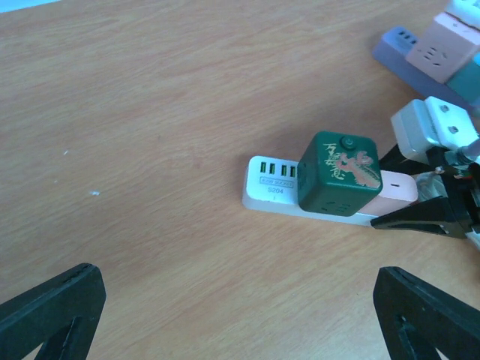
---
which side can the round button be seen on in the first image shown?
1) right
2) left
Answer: 1
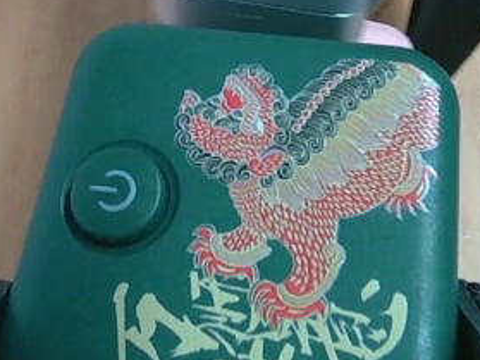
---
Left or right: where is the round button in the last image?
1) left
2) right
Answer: 1
